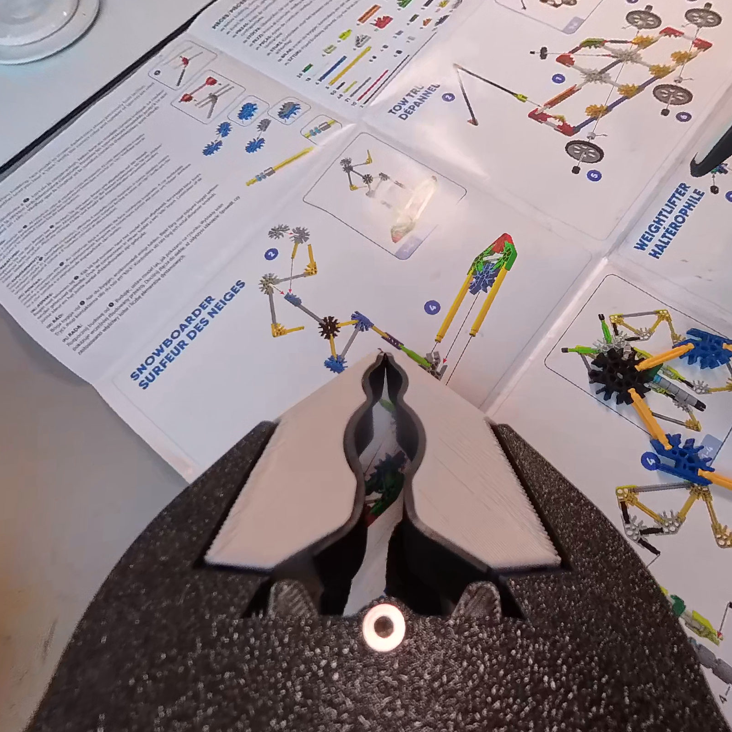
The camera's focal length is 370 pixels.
Depth estimate for the point at x=16, y=365, please. (Unit: cm) Use a full sentence.
From where the picture was taken, the point at x=16, y=365 is about 18 cm away.
What is the direct line distance between the point at x=716, y=265 and the desk seen at x=23, y=429 (cm)? Use a full sentence.
In the real scene, the point at x=716, y=265 and the desk seen at x=23, y=429 are separated by 31 cm, point to point.
How far does the point at x=388, y=467 lie from the point of view of this shot (cm)? Tell me briefly.
The point at x=388, y=467 sits 14 cm from the camera.
